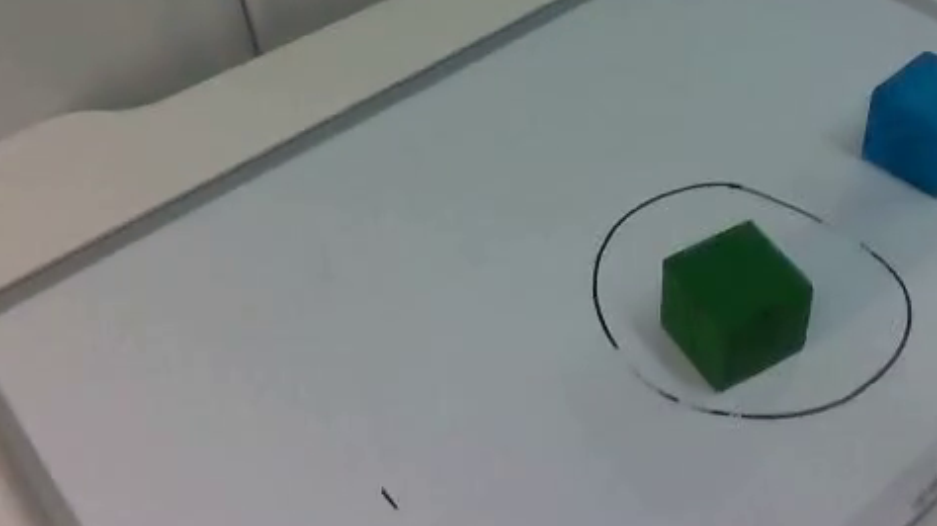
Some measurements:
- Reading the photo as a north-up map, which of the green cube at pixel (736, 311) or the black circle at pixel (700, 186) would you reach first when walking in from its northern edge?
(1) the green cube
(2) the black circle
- 2
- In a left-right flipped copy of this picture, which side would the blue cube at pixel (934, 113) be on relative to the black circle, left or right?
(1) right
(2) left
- 2
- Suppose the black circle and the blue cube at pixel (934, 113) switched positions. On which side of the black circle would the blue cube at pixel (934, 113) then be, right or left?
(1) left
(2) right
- 1
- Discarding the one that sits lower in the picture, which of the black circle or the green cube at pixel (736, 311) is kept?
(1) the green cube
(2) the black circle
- 2
